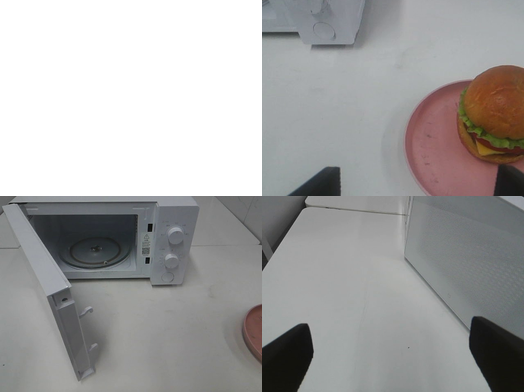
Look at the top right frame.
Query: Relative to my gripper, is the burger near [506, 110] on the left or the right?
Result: right
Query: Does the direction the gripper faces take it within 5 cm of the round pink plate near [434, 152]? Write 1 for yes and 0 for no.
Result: 0
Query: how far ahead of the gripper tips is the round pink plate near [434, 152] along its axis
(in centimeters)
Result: 23.8 cm
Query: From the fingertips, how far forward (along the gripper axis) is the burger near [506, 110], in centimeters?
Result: 19.1 cm
